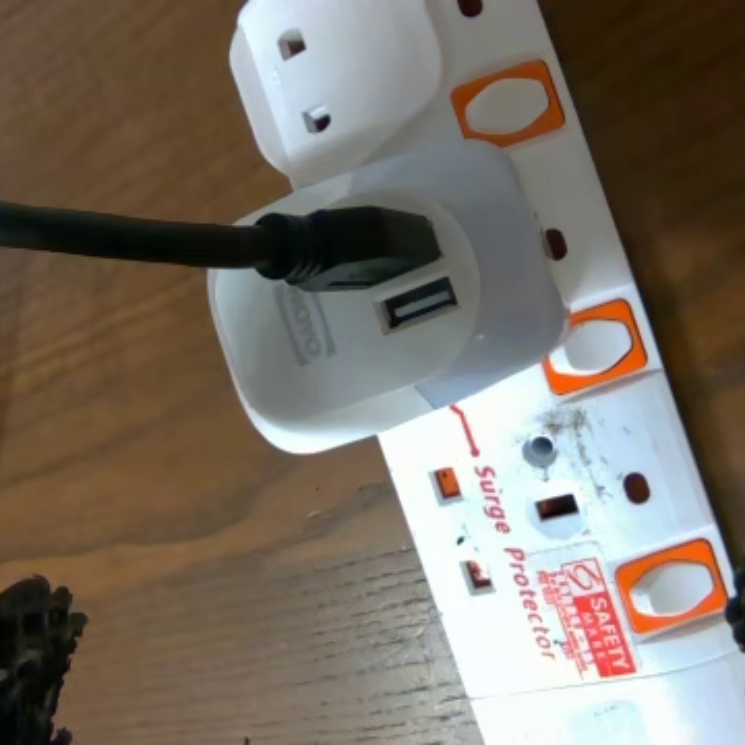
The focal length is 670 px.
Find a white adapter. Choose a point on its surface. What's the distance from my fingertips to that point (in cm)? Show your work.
Where the fingertips would meet: pixel (373, 615), depth ≈ 9.5 cm
White adapter: pixel (350, 361), depth ≈ 12.3 cm
Forward = object depth - fingertip depth = 12.3 - 9.5 = 2.8 cm
Right of the fingertips ≈ -0.4 cm
Down from the fingertips ≈ -3.6 cm
Straight-line distance = √(forward² + right² + down²) = √(2.8² + (-0.4)² + (-3.6)²) = 4.6 cm
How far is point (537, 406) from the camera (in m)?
0.14
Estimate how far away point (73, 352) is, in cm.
22.1
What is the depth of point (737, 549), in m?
0.16
